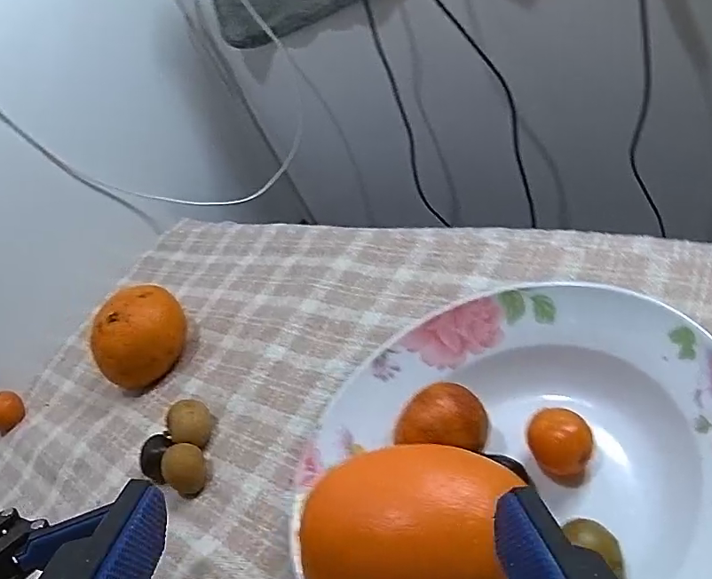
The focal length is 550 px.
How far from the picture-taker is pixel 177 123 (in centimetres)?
55.4

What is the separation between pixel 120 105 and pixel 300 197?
0.888 feet

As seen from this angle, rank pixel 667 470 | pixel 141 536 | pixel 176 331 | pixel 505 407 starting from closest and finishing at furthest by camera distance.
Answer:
pixel 141 536 → pixel 667 470 → pixel 505 407 → pixel 176 331

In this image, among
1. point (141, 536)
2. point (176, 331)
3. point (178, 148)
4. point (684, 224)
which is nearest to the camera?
point (141, 536)

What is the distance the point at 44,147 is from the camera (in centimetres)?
43.8

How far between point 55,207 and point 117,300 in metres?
0.18

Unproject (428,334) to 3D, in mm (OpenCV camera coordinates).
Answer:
(32, 20, 242)

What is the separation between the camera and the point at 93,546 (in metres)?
0.08

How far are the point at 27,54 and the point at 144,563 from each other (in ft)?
1.63

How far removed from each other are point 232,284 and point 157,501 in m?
0.31

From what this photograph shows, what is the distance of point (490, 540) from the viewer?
0.13 m

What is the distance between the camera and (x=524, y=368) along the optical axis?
226 mm

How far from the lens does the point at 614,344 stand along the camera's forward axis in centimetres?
20.6

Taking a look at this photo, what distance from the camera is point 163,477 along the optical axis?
265 mm

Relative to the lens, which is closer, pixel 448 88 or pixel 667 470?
pixel 667 470

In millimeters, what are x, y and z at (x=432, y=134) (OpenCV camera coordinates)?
(76, -153, 522)

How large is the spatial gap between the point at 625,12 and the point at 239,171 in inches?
17.78

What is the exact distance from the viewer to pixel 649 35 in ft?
1.10

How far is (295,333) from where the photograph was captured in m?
0.33

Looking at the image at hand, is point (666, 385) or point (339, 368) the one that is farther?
point (339, 368)

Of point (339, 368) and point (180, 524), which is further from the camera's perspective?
point (339, 368)

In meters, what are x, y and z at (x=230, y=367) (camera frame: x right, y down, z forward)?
(-0.078, 0.048, 0.332)

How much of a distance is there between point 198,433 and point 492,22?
0.38 m
